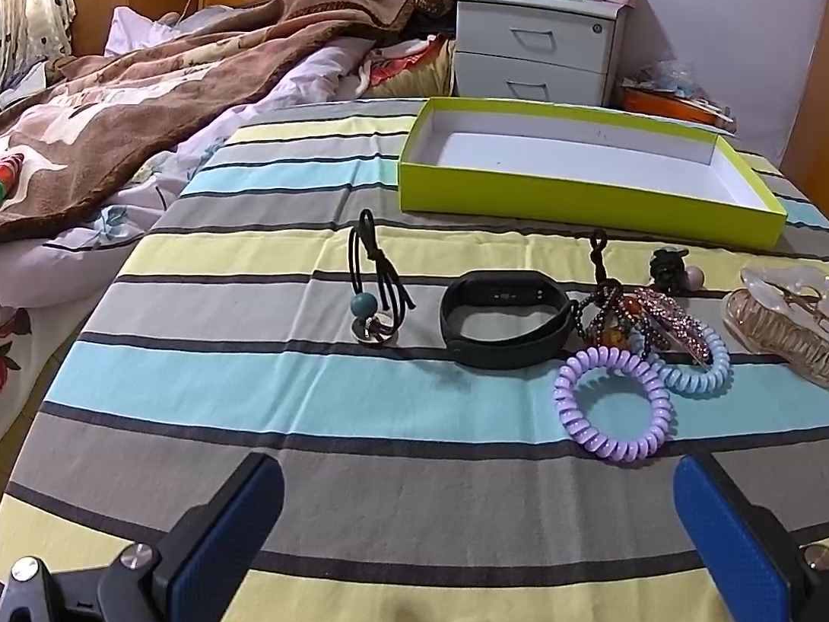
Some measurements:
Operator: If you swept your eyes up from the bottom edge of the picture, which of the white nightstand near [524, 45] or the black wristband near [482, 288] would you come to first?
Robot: the black wristband
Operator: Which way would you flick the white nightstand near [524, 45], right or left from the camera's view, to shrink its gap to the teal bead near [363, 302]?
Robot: left
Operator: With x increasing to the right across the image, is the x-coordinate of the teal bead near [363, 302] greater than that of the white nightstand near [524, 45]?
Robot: no
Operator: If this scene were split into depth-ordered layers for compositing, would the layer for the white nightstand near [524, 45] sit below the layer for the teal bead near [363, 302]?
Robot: yes
